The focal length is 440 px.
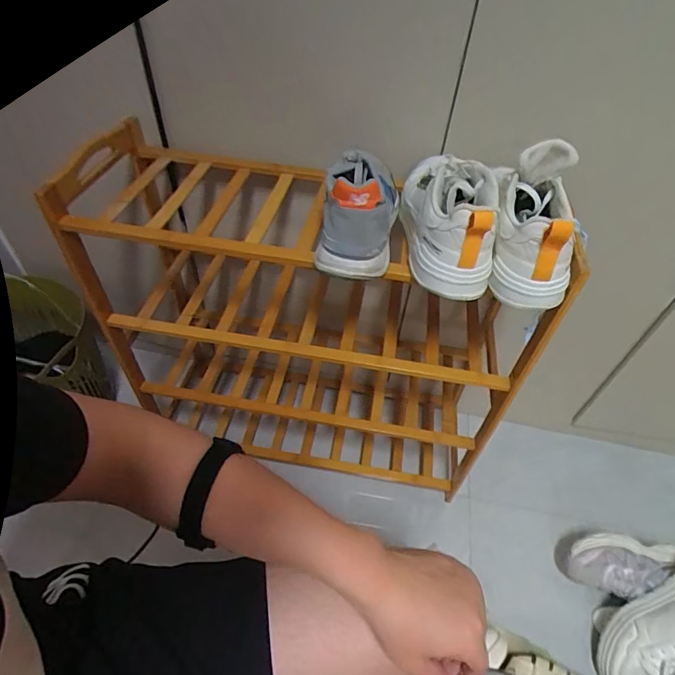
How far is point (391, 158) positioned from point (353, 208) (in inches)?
17.33

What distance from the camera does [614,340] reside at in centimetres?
90.8

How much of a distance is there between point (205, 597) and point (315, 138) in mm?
691

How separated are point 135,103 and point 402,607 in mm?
787

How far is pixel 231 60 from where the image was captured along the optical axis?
1.793 feet

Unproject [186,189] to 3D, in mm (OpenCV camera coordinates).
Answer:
(-250, -245, 724)

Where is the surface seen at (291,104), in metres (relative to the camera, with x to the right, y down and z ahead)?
(-0.066, -0.332, 0.622)

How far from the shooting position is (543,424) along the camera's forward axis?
3.674 ft

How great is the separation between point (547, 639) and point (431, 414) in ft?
1.703

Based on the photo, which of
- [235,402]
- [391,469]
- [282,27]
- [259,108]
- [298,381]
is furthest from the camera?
[298,381]

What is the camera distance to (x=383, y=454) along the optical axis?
104.2 cm

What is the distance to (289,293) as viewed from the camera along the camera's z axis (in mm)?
941

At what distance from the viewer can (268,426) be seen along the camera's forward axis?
110.3 cm

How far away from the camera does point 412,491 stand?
1058 millimetres

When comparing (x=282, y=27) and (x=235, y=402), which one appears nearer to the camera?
(x=282, y=27)

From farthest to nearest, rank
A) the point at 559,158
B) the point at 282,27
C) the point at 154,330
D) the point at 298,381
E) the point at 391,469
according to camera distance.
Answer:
1. the point at 298,381
2. the point at 391,469
3. the point at 154,330
4. the point at 559,158
5. the point at 282,27

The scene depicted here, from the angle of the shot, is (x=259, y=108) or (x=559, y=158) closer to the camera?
(x=559, y=158)

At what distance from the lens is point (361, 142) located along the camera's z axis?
0.777 metres

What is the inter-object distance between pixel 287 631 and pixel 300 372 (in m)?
0.782

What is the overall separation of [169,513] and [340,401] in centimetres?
53.0

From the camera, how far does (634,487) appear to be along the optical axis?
104.0 cm

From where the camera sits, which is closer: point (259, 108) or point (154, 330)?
point (259, 108)

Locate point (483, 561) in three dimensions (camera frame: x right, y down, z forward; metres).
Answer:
(0.312, 0.479, 0.934)
